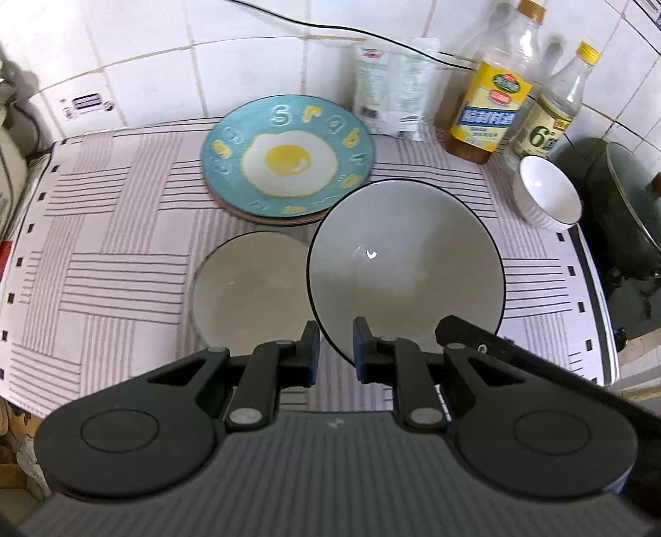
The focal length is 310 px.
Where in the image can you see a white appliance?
(7, 172)

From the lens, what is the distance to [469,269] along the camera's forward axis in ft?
0.585

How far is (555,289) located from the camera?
34.3 centimetres

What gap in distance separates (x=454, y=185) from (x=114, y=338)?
1.502ft

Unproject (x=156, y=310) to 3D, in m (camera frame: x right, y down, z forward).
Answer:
(-0.184, 0.049, 0.283)

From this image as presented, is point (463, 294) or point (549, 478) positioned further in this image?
point (463, 294)

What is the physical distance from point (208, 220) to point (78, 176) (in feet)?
0.876

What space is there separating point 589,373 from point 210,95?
0.670 m

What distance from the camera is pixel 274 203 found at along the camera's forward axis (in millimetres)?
322

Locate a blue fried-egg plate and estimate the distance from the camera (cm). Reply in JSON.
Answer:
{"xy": [289, 157], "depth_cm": 35.3}

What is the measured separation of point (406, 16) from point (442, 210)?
29.6 cm

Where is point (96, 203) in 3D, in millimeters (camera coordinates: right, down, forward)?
(-325, -82, 328)

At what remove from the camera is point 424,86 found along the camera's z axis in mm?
346

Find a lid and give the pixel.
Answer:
(635,187)

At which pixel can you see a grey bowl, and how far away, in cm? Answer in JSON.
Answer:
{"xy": [407, 264], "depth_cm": 19.0}

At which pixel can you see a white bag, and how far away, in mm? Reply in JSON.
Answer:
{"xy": [393, 91], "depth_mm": 344}

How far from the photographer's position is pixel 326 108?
37.4 cm

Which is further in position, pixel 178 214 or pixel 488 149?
pixel 488 149

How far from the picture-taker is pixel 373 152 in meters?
0.336

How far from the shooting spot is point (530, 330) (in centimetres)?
31.3

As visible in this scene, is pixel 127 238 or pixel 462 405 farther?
pixel 127 238

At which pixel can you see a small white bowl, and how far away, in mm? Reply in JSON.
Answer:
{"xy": [545, 198], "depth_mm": 386}

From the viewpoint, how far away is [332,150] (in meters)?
0.366
